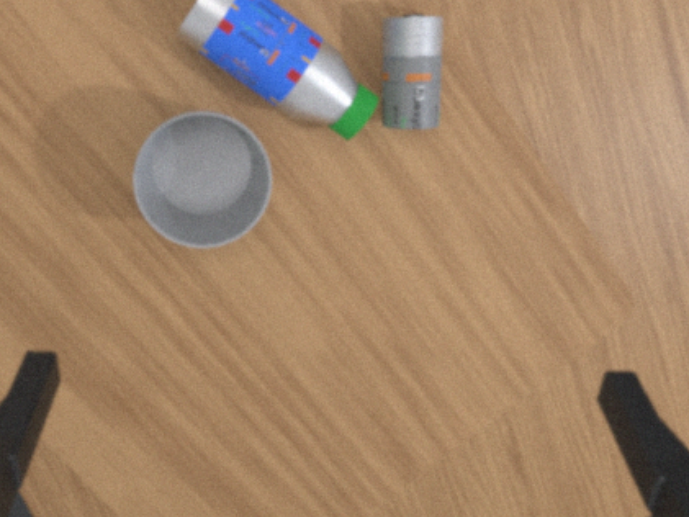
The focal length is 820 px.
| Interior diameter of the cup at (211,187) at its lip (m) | 0.070 |
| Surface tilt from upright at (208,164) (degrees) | 90 |
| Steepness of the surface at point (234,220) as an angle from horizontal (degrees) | 82 |
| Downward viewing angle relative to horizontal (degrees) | 71 |
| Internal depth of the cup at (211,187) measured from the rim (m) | 0.047 |
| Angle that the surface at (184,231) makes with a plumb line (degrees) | 6 |
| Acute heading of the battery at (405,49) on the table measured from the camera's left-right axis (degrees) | 90 |
